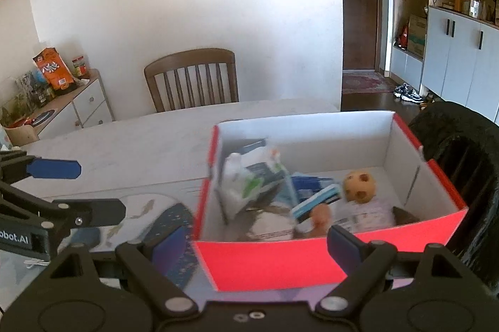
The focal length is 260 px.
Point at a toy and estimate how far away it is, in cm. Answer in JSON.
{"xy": [358, 182], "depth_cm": 31.4}
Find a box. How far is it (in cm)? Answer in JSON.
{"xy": [417, 24], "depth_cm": 191.2}
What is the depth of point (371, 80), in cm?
263.8
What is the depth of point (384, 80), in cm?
263.8
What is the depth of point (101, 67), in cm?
113.4
